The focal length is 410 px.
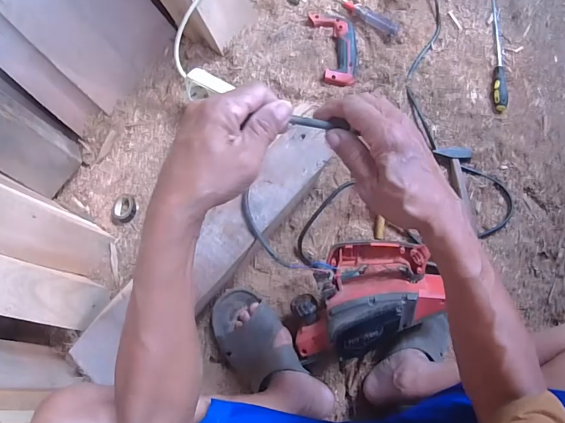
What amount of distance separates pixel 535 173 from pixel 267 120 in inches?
25.14

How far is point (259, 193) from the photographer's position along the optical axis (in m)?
0.632

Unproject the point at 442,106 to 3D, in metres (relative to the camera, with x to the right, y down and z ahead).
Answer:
(0.305, -0.201, 0.722)

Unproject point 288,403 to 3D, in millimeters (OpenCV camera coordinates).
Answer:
(9, 283, 556)

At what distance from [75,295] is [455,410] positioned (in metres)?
0.605

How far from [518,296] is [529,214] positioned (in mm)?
160

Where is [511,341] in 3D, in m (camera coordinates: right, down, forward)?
(0.210, 0.118, 0.319)

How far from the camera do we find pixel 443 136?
28.30 inches

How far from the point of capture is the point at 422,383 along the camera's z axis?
53.9cm

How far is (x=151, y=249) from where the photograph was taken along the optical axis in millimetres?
306

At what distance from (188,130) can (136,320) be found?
164 mm

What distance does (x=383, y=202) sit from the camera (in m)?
0.338

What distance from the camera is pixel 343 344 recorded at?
562 millimetres

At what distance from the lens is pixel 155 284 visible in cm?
31.4

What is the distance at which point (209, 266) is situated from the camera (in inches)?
24.08

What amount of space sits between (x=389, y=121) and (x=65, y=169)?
25.63 inches

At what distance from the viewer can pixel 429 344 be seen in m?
0.600

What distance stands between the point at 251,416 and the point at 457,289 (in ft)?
0.936
